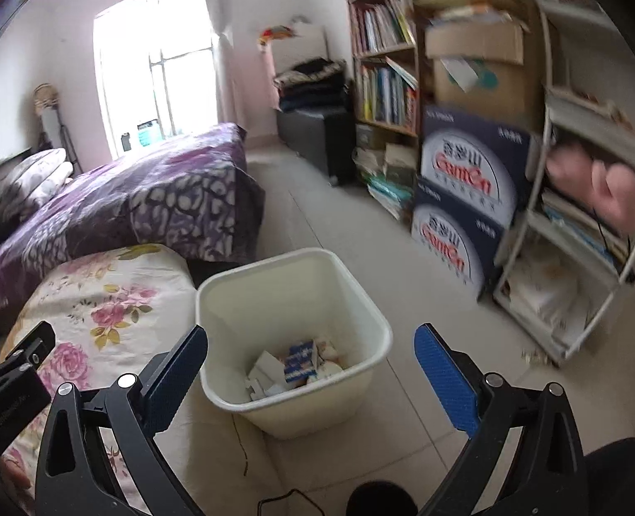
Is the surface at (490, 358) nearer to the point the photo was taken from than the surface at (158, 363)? no
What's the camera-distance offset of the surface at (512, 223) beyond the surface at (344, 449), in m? roughly 0.097 metres
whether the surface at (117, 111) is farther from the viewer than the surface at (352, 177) yes
